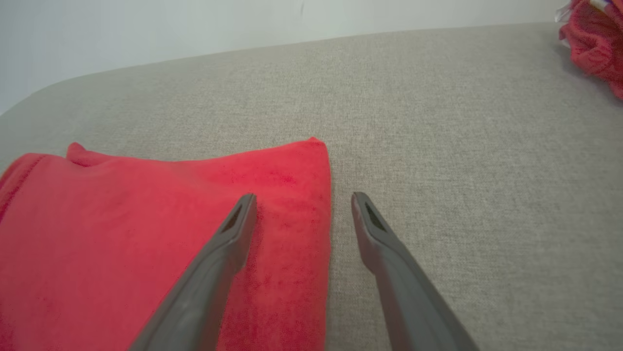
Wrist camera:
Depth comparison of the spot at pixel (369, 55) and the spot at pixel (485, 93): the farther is the spot at pixel (369, 55).
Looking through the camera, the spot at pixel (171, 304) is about 2.4 in away.
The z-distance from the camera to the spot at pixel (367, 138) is 6.7 in.
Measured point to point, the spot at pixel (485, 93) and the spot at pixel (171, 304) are 9.2 in apart.
